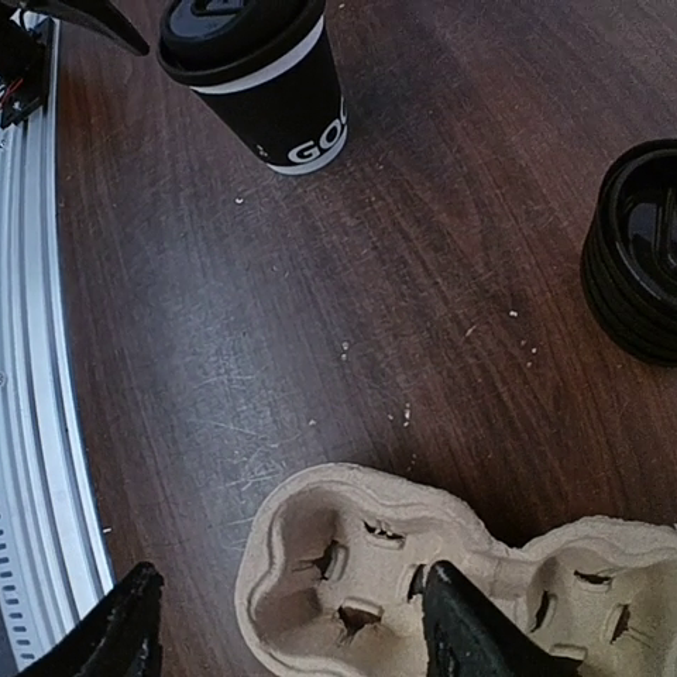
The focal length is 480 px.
Need the vertical delta between the gripper's pointing axis and the glossy black plastic sip lid at column 655, row 257 in tool coordinates. Use metres. A rough figure will do. Tell me briefly.

A correction of 0.05 m up.

How far forward is the glossy black plastic sip lid at column 655, row 257, measured from the fingertips along where the gripper points? Use metres. A rough figure will do. Tell me briefly.

0.10 m more.

alignment move for the cup at column 254, row 57? Use metres. A rough figure will do. Answer in a sentence.

Move the gripper 0.02 m to the left and 0.12 m up.

In this picture, how far from the camera is the cup at column 254, row 57? Use metres. A rough figure will do. Tell me briefly.

Looks like 0.19 m.

Is the glossy black plastic sip lid at column 655, row 257 sitting left or right of the fingertips? Tell me briefly.

Confirmed: right.

